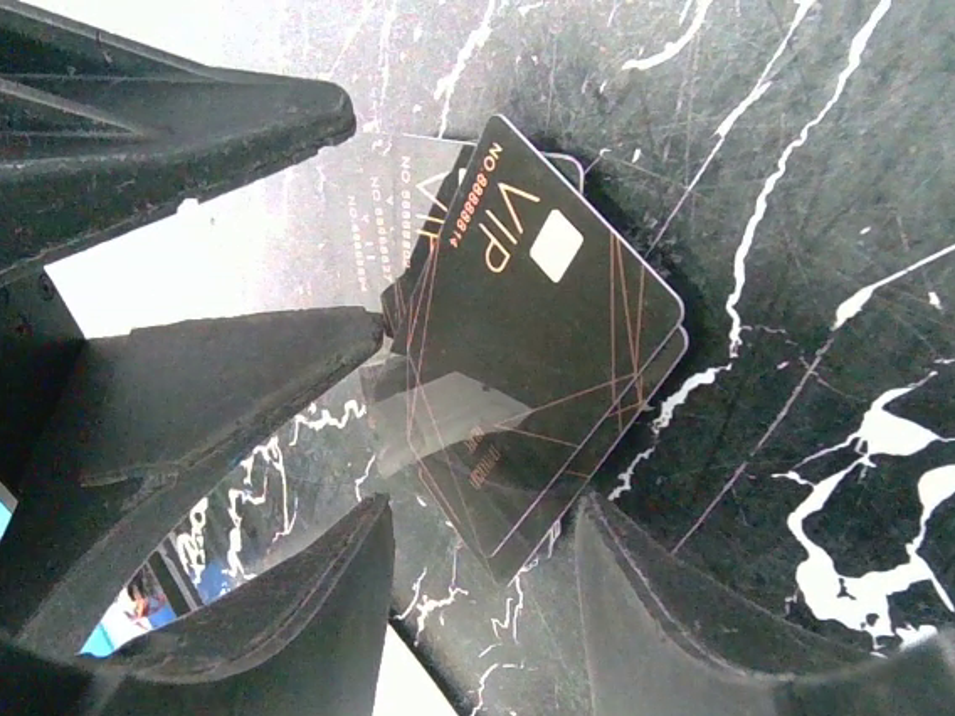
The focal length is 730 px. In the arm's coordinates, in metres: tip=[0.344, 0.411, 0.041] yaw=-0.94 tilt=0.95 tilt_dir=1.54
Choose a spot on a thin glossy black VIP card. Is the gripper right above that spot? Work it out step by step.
Thin glossy black VIP card: pixel (542, 311)
Going straight down, the gripper lands at: (543, 478)
Gap right in the picture ≈ 0.001 m
Gap up in the picture ≈ 0.037 m
Picture right, in the arm's axes = (cos(yaw), sin(yaw)) = (cos(-0.94), sin(-0.94)) = (0.590, -0.808)
Picture up, in the arm's axes = (-sin(yaw), cos(yaw)) = (0.808, 0.590)
Move = gap right × picture right + gap up × picture up = 0.001 × (0.590, -0.808) + 0.037 × (0.808, 0.590) = (0.030, 0.021) m
New position = tip + move = (0.344, 0.411) + (0.030, 0.021) = (0.374, 0.432) m
Length of the move = √(0.030² + 0.021²) = 0.037 m
Lined up (within 0.02 m)? 0.037 ≥ 0.02, so no
